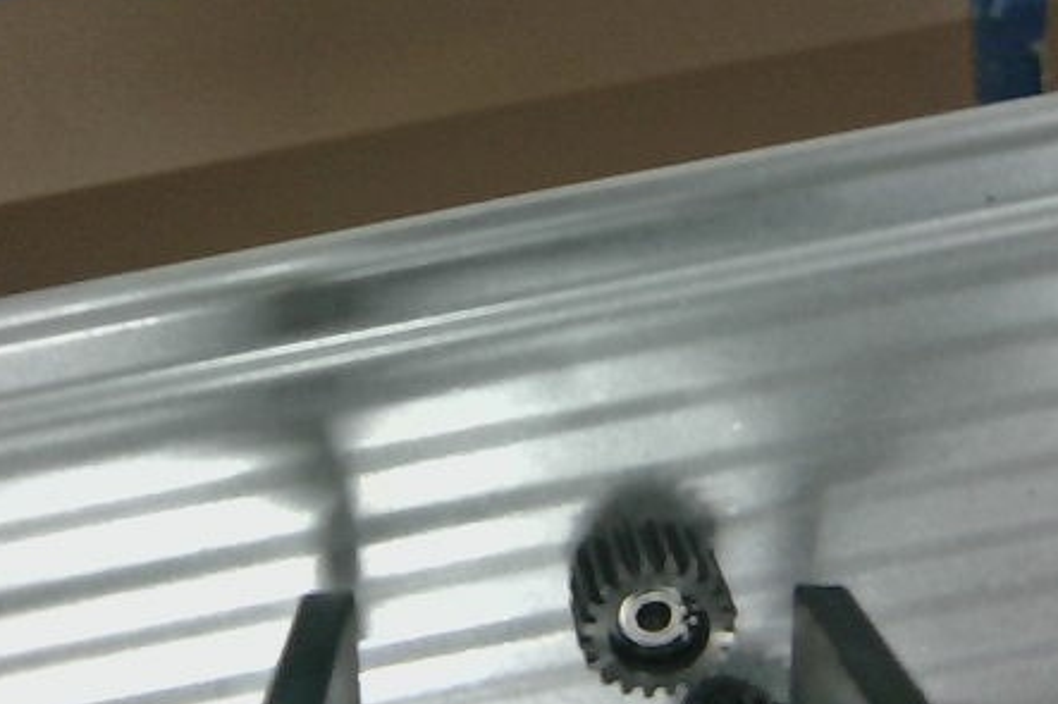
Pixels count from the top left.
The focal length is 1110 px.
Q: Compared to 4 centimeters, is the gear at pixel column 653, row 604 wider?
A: no
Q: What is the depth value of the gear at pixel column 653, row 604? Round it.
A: ~6 inches
